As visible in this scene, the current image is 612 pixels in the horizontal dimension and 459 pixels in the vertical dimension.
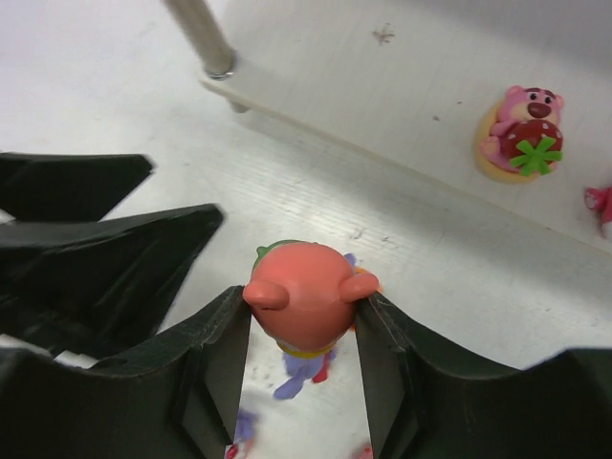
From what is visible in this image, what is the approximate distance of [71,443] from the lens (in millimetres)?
41

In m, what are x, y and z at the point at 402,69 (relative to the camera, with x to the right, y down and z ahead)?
(0.074, -0.120, 0.282)

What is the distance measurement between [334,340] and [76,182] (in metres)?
0.182

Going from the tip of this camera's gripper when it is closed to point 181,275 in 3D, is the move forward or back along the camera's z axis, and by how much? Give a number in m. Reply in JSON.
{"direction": "forward", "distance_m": 0.031}

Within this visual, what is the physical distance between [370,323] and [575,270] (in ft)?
0.927

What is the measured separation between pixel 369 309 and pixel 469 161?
0.193 meters

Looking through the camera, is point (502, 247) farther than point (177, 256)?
Yes

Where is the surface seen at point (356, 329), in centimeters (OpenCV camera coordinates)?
(2.0, 3.8, 14.2)

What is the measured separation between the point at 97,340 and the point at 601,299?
0.358 m

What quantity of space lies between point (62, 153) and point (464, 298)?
0.413 meters

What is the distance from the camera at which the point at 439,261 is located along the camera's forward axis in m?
0.322

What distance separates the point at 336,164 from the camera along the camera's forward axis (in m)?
0.346

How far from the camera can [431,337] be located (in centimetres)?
8.9

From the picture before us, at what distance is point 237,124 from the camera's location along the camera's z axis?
36.4 centimetres

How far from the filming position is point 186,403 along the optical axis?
69 millimetres

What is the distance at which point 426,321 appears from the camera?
31.7 cm

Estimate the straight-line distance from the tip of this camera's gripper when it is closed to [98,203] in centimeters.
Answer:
15.5

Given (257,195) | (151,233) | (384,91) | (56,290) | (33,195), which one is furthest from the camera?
(257,195)

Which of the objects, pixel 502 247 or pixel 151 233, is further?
pixel 502 247

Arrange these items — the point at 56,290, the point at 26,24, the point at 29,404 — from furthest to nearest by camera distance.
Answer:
1. the point at 26,24
2. the point at 56,290
3. the point at 29,404

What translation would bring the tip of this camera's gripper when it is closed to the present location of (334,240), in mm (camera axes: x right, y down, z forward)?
(30, -8, 187)

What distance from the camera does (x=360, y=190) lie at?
0.340m

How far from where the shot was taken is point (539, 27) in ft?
0.893

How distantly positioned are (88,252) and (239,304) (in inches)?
2.68

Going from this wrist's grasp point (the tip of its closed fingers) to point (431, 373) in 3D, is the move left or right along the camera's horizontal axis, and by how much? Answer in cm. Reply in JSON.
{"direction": "right", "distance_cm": 2.3}

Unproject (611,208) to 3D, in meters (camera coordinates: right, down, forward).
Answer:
(0.191, -0.012, 0.232)

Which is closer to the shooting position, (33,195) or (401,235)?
(33,195)
